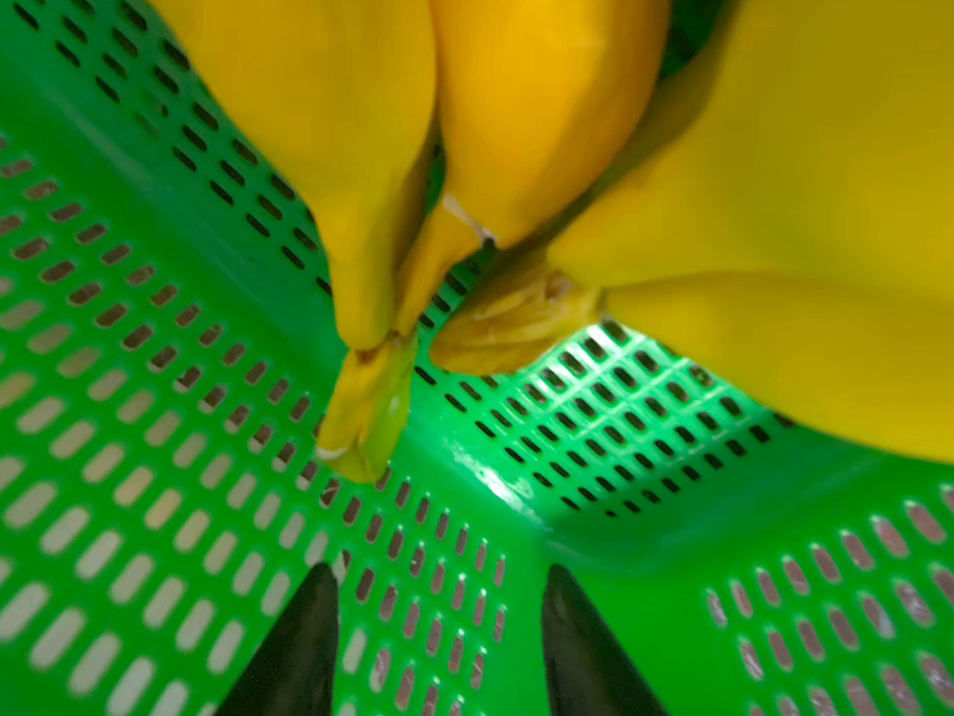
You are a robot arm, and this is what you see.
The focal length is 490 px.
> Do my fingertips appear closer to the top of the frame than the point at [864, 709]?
yes
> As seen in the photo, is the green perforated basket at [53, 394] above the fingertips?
yes
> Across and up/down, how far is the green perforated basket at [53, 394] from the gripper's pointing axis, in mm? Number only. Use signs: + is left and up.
(+81, +26)
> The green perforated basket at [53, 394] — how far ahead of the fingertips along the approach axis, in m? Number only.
0.021
